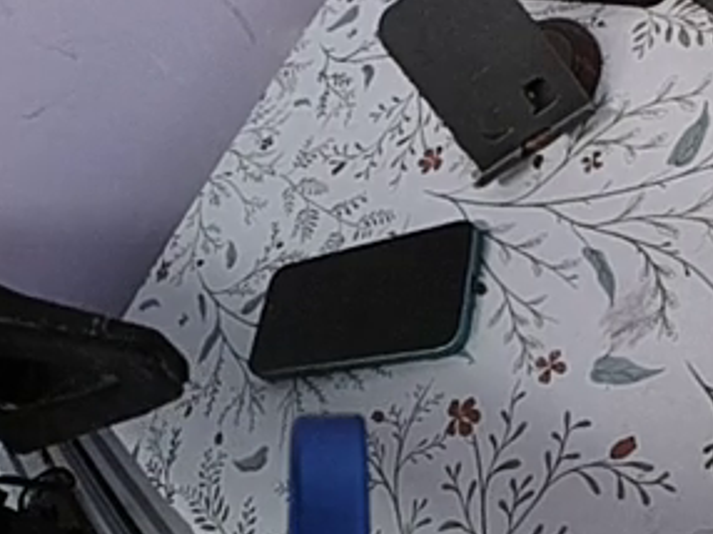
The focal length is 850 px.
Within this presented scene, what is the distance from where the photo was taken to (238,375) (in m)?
0.50

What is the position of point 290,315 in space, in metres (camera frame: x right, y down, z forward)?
(-0.037, 0.027, 0.474)

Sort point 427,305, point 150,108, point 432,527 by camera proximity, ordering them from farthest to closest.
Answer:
point 150,108 → point 427,305 → point 432,527

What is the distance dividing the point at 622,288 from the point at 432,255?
0.355ft

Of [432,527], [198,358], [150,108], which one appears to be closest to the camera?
[432,527]

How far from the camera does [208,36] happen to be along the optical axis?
0.71 metres

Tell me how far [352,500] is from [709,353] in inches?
10.03

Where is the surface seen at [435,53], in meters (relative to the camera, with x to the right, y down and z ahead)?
(0.038, -0.103, 0.401)

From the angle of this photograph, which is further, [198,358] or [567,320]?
[198,358]

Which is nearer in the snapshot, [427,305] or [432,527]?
[432,527]

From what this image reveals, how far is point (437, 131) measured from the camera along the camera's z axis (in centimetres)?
48.2

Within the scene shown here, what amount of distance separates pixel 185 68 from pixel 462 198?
0.36m

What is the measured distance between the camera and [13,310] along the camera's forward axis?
152mm

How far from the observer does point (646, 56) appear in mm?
397

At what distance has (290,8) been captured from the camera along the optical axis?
74.0cm

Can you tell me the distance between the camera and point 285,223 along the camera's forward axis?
0.55 m

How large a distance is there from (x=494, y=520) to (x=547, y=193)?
0.519 feet

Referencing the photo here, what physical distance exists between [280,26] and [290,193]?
25.1cm

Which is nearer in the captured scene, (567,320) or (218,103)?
(567,320)

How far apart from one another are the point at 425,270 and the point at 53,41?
0.39 m

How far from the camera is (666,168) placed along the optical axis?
0.35 metres

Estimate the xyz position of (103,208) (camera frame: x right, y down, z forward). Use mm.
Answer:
(-212, -50, 691)

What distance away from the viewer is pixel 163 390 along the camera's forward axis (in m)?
0.16
